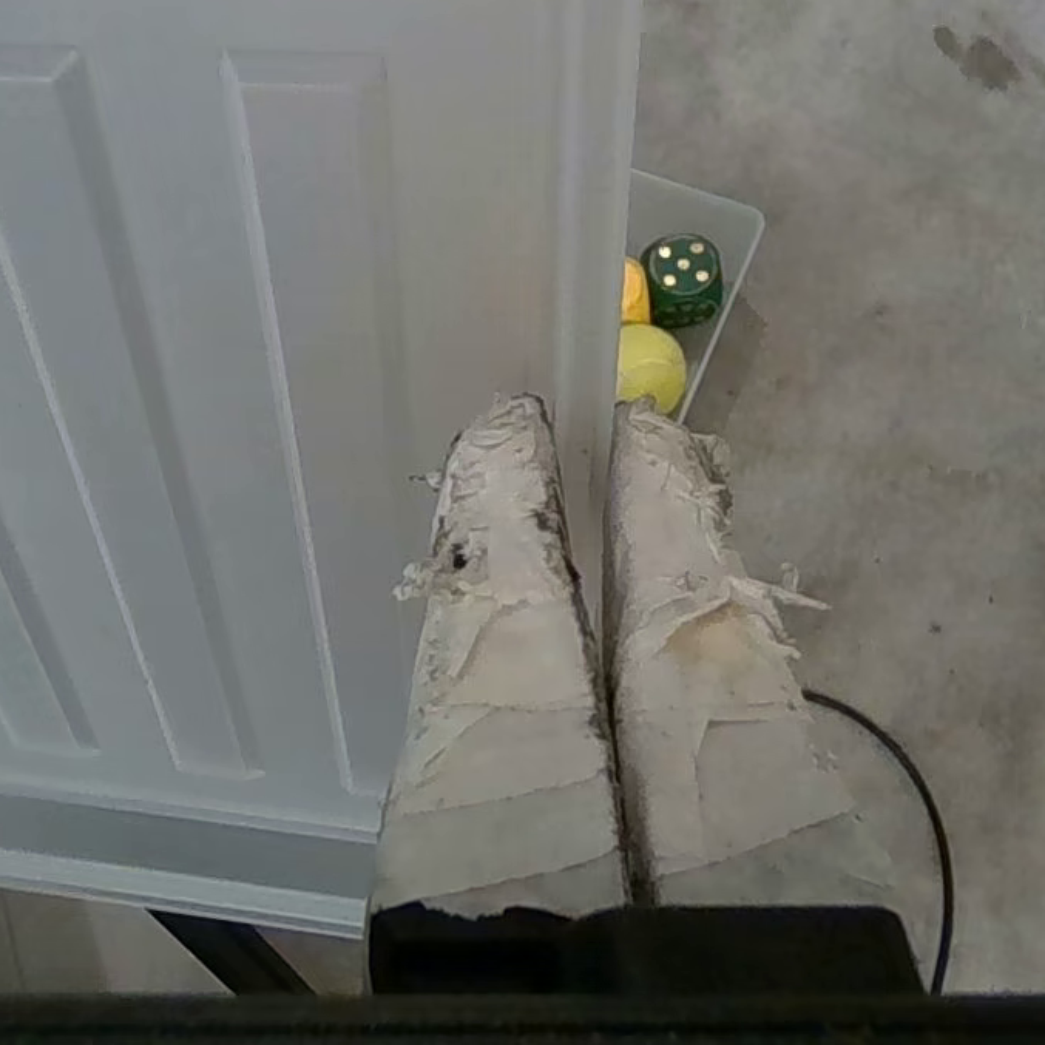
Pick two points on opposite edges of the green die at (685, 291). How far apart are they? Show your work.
Actual span ≈ 5.9 cm
Edges: (675, 235), (692, 323)
Apparent span = sqrt((692 - 675)^2 + (323 - 235)^2) = 90 px
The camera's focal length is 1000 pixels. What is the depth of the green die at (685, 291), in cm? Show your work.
Distance from the camera = focal length * actual span / apparent span = 1000 * 5.9 / 90 = 65.6 cm
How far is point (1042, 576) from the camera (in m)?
0.626
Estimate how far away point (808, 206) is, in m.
0.716
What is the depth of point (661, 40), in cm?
77.1
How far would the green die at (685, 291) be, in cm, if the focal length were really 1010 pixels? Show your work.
Distance from the camera = focal length * actual span / apparent span = 1010 * 5.9 / 90 = 66.2 cm
